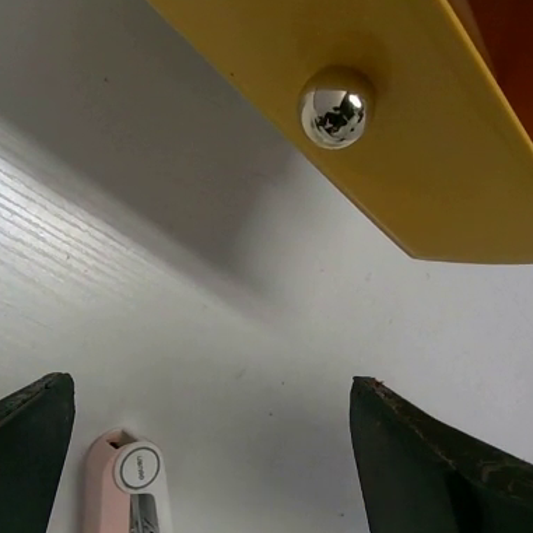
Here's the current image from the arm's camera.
> Set the gripper width for the round metal knob: how wide is it? A rough figure will do.
Around 2 cm across.
> Can you tell how far the yellow drawer is from the camera? A rough figure will do.
It's 17 cm away.
> In the actual world, the round metal knob near x=333, y=107 is how far from the yellow drawer near x=486, y=165? A rough figure will do.
roughly 5 cm
> How far away does the round metal knob sit from the point where this was shot? A rough figure will do.
The camera is 16 cm from the round metal knob.
